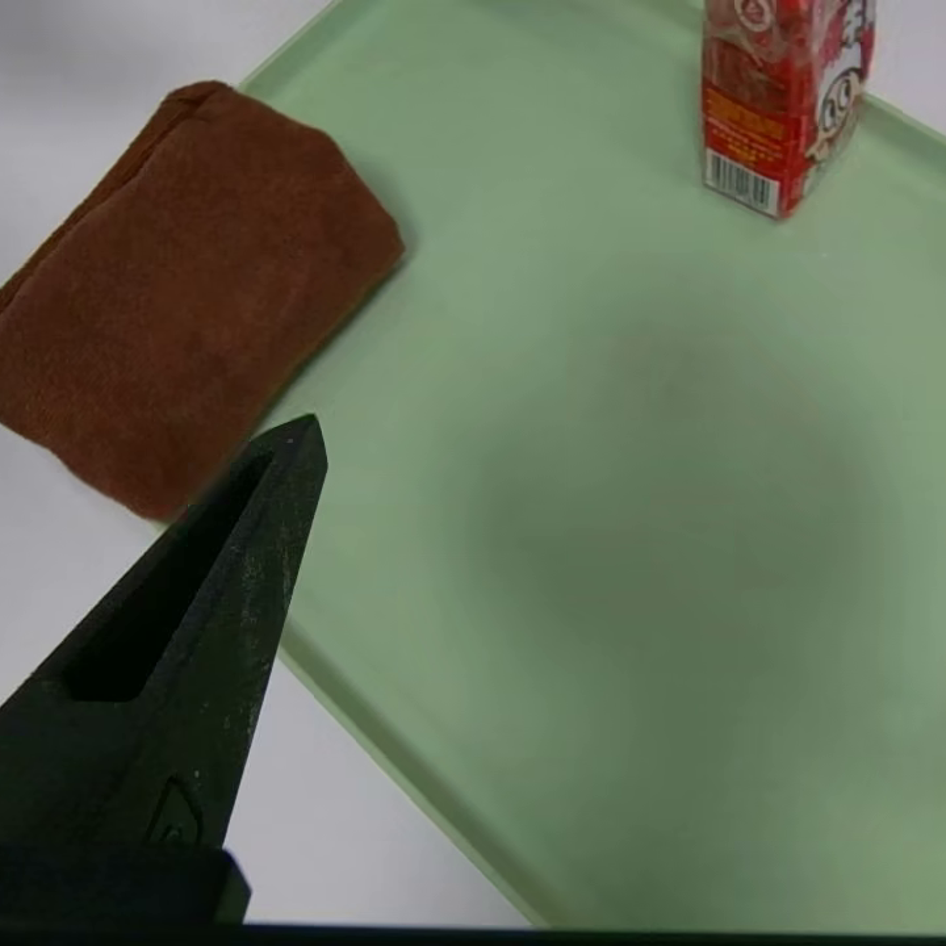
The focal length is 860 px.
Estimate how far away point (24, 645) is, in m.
0.276
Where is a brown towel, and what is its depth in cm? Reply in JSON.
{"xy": [130, 350], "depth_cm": 23.9}
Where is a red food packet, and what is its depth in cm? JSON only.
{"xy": [785, 54], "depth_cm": 22.7}
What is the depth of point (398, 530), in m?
0.274
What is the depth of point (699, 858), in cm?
23.1
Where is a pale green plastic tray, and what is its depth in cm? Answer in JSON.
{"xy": [656, 632], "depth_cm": 25.3}
